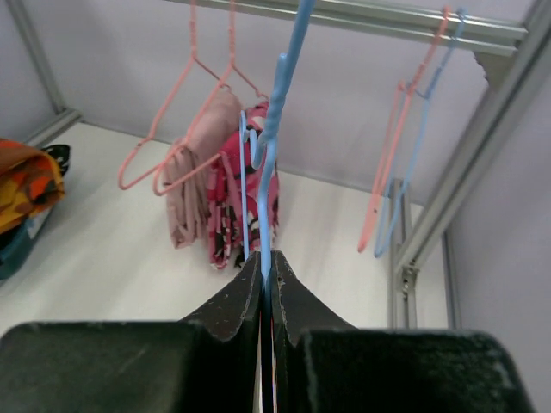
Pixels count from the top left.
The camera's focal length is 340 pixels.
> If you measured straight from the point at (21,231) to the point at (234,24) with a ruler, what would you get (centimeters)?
Straight line: 61.0 cm.
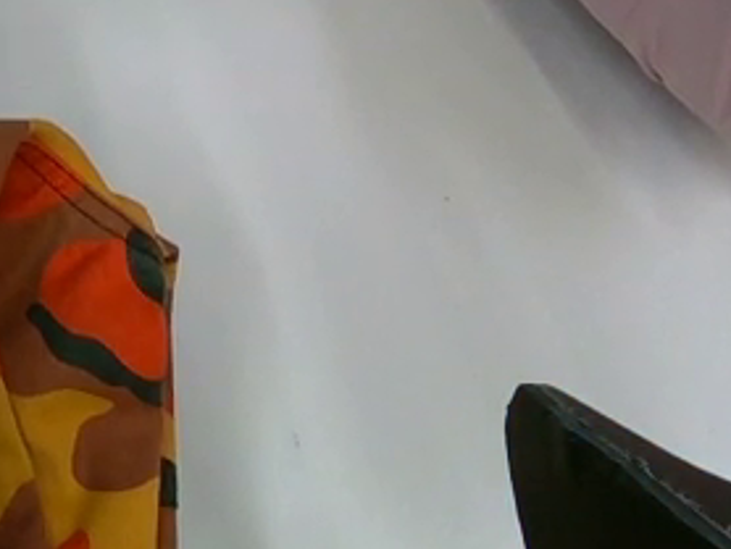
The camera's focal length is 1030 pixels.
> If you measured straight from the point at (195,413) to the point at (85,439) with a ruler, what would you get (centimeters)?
Straight line: 13.9 cm.
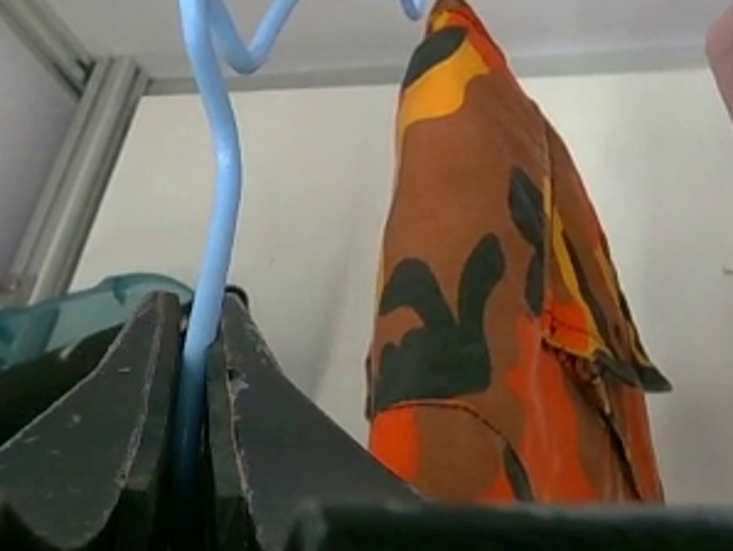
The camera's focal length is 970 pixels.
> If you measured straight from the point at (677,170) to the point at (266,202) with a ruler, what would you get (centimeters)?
Straight line: 30.2 cm.
